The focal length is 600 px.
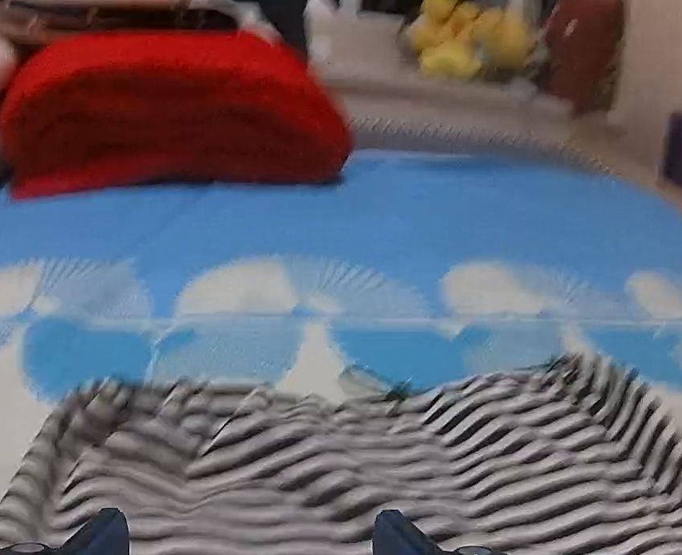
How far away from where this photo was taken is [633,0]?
1.450 meters

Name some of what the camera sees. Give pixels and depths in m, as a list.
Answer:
- blue-and-white bedspread (350, 227): 0.861 m
- black-and-white striped garment (350, 468): 0.344 m
- folded red blanket (175, 108): 0.869 m

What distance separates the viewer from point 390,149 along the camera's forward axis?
1276 millimetres

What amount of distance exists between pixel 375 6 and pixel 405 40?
0.836 ft

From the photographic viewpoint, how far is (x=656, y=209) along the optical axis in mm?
1196

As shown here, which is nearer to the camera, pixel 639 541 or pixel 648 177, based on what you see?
pixel 639 541

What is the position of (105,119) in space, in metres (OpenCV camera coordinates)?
(-0.349, -0.253, 0.848)

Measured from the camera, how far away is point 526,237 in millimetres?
908

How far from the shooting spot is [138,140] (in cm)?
88.9

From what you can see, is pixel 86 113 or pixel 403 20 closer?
pixel 86 113

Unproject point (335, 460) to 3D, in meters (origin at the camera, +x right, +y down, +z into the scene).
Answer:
(-0.002, 0.107, 0.343)

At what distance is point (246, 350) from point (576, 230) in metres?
0.680

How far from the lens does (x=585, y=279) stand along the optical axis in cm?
80.0

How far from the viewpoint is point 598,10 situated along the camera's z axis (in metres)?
1.473

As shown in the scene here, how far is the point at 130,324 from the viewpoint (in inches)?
22.17

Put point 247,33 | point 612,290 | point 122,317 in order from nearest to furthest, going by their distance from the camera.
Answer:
1. point 122,317
2. point 612,290
3. point 247,33

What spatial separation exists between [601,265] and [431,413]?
21.91 inches

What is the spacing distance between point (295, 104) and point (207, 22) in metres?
0.225
